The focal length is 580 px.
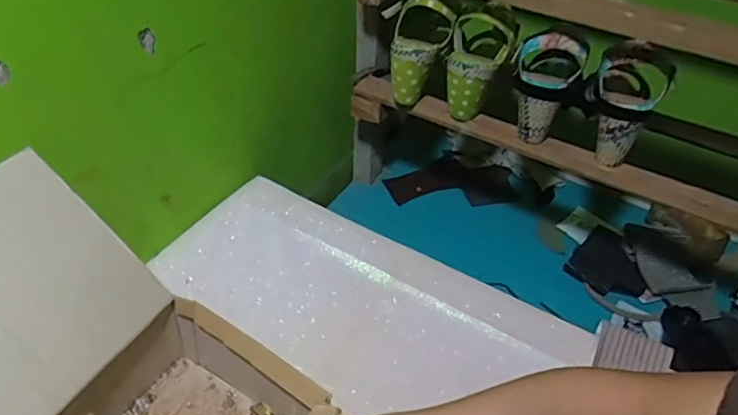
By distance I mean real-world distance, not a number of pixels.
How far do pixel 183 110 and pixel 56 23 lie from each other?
18.2 centimetres

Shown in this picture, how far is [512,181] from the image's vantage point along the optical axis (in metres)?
1.071

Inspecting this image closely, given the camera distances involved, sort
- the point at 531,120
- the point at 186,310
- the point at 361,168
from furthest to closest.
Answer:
the point at 361,168 → the point at 531,120 → the point at 186,310

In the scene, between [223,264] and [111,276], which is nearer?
[111,276]

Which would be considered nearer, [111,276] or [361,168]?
[111,276]

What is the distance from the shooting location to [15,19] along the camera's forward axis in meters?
0.461

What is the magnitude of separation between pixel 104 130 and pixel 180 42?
0.431ft

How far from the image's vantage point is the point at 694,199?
2.221 ft

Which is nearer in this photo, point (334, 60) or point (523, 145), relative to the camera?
point (523, 145)

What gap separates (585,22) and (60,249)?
1.899ft

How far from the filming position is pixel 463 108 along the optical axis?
0.758 meters

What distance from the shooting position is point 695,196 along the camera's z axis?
685 millimetres

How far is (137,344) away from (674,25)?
61.8 cm

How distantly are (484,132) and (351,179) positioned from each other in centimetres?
33.9

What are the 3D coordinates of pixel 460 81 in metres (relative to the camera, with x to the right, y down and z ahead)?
(0.115, -0.159, 0.728)

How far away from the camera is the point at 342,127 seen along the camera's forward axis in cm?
100.6

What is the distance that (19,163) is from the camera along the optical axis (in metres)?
0.500

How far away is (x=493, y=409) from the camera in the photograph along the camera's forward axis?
33.3cm

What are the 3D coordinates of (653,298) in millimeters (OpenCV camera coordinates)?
(420, 134, 851)

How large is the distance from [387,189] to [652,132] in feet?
1.401

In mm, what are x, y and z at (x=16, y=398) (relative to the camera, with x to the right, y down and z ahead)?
(-281, 152, 458)

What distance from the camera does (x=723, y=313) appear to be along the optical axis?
2.749 feet

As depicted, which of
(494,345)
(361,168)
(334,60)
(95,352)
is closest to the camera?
(95,352)
